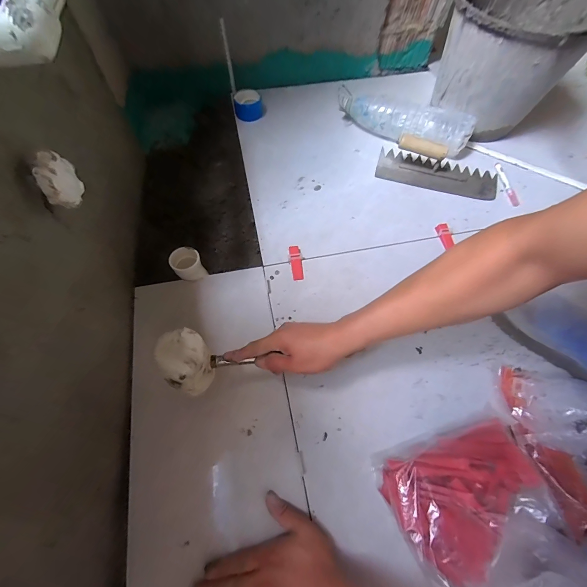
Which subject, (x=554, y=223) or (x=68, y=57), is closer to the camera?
(x=554, y=223)

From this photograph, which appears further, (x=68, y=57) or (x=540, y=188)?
(x=540, y=188)

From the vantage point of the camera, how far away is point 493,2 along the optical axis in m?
0.706

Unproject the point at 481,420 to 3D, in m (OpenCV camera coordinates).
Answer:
(0.293, 0.198, 0.458)

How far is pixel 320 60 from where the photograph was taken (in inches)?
32.55

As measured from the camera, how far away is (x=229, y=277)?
22.97 inches

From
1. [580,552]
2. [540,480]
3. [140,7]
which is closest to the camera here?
[580,552]

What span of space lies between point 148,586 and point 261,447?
212 mm

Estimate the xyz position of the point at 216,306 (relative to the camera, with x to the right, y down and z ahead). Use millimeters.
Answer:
(-144, 24, 552)

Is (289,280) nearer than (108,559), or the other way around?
(108,559)

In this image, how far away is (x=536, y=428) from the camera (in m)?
0.446

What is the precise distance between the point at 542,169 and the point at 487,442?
682 mm

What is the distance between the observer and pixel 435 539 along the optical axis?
1.209 feet

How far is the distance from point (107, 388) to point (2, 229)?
0.767ft

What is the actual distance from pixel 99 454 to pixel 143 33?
34.67 inches

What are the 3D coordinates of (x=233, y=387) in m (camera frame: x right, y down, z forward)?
(-0.098, 0.154, 0.485)

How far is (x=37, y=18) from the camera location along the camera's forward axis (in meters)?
0.223

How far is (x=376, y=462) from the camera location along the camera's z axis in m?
0.446

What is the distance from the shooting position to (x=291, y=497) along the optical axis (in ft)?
1.386

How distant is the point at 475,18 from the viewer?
56.6 centimetres

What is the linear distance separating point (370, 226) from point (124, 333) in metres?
0.529

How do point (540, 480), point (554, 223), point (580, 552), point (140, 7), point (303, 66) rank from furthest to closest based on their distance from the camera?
point (303, 66), point (140, 7), point (540, 480), point (580, 552), point (554, 223)

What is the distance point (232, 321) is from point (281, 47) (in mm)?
757
